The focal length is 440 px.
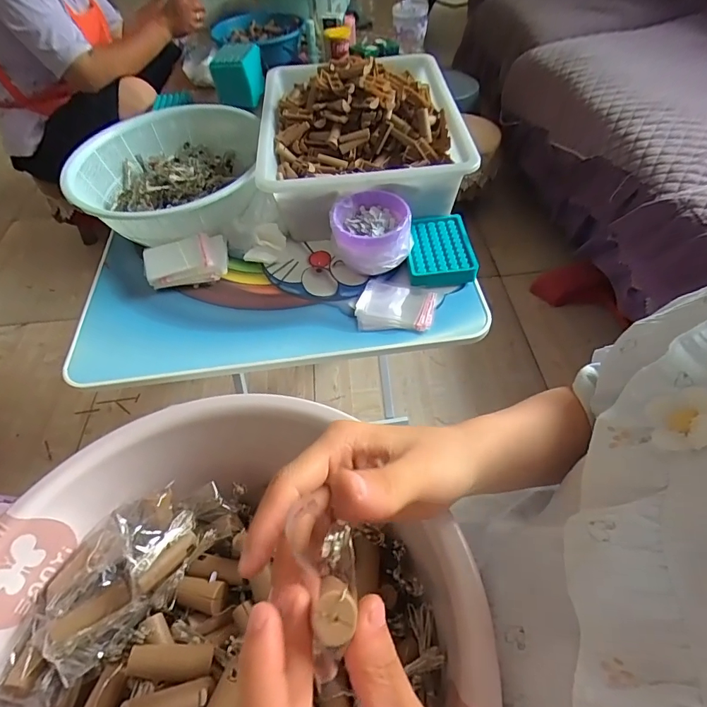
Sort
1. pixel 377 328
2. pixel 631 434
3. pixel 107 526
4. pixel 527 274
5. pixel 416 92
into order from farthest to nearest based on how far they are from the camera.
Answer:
1. pixel 527 274
2. pixel 416 92
3. pixel 377 328
4. pixel 107 526
5. pixel 631 434

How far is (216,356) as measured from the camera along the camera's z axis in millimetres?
590

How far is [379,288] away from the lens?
65.2 cm

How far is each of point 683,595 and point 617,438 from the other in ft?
0.27

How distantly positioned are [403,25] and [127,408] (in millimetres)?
1117

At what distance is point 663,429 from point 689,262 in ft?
2.40

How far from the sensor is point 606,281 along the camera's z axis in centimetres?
118.8

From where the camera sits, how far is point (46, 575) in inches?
12.71

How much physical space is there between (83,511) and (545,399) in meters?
0.36

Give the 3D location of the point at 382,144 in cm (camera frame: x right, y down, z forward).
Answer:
(4.6, -33.1, 69.0)

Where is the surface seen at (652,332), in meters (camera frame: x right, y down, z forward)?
(0.198, -0.014, 0.289)

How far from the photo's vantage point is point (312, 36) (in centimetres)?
113.4

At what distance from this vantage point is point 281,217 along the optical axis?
0.67 m

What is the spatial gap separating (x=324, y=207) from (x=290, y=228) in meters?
0.07

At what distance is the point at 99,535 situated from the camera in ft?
1.13

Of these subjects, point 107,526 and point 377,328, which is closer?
point 107,526

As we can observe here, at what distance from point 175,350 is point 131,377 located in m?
0.07

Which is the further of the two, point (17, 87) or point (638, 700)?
point (17, 87)

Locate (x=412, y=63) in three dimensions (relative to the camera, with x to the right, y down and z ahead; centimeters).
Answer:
(10.5, -51.8, 78.0)

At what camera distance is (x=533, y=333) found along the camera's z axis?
1.19 m

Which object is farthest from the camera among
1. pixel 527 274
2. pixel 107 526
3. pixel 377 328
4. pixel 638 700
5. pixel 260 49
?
pixel 527 274

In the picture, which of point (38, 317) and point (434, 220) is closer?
point (434, 220)

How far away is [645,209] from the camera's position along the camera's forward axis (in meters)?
0.86
